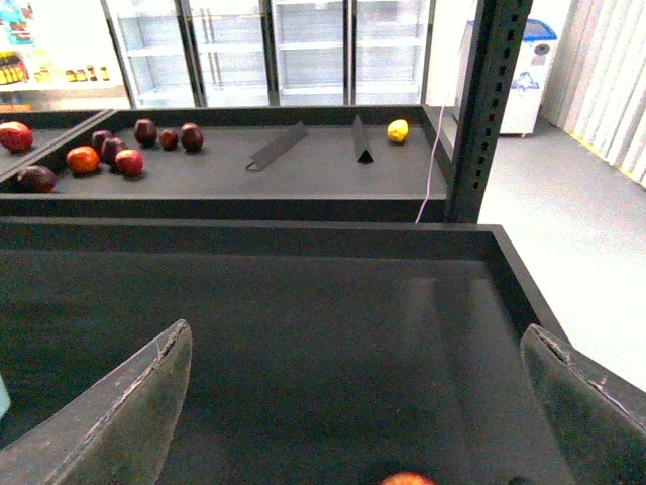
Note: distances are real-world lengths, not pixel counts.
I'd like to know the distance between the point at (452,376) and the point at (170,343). 22.2 inches
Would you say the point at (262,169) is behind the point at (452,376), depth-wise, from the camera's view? yes
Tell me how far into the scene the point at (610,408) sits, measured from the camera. 2.9 inches
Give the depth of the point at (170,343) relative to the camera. 3.4 inches
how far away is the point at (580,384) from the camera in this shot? 3.1 inches
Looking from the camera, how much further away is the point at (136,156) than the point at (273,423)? 26.4 inches
